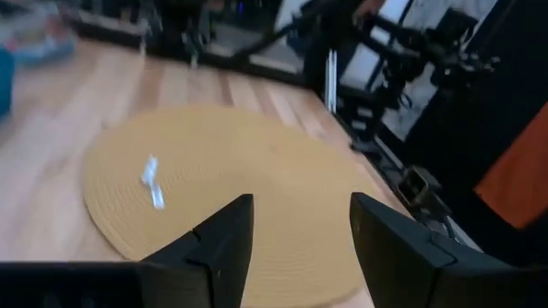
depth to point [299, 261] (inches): 11.4
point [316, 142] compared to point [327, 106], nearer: point [316, 142]
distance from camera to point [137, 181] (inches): 12.4
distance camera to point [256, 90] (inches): 25.9
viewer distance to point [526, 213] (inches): 62.8
